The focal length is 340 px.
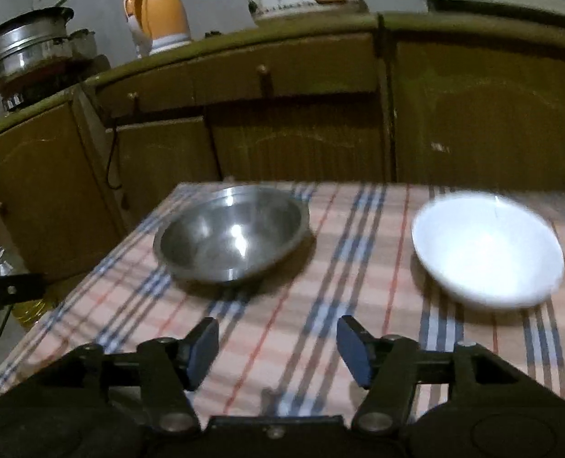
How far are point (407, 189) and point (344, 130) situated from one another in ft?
0.662

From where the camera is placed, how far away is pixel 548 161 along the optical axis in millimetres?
448

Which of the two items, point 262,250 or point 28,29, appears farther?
point 28,29

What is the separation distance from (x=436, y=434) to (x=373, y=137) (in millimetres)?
594

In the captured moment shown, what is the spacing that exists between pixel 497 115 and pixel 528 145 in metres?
0.078

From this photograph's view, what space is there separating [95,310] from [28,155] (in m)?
0.752

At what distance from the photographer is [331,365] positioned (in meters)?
0.253

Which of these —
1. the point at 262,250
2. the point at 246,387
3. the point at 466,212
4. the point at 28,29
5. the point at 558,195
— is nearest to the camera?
the point at 246,387

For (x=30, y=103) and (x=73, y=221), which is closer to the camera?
(x=30, y=103)

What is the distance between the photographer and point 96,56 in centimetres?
119.5

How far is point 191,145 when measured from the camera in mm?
746

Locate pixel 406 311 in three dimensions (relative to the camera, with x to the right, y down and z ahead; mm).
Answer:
(111, 73, 283)

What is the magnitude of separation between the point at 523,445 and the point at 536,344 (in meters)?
0.259

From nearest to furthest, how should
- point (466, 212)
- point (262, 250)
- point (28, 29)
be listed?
1. point (466, 212)
2. point (262, 250)
3. point (28, 29)

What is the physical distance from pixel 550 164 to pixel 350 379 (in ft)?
1.702

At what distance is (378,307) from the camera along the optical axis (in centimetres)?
29.3

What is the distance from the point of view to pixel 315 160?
25.95 inches

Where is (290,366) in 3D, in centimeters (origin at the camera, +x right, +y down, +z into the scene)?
(0.7, 11.1, 25.9)

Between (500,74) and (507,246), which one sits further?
(500,74)

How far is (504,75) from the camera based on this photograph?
0.419 metres

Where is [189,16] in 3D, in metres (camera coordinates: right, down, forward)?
(-0.338, -0.790, 1.042)

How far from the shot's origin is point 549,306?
24.6cm

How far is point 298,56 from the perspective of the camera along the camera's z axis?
52.7 centimetres
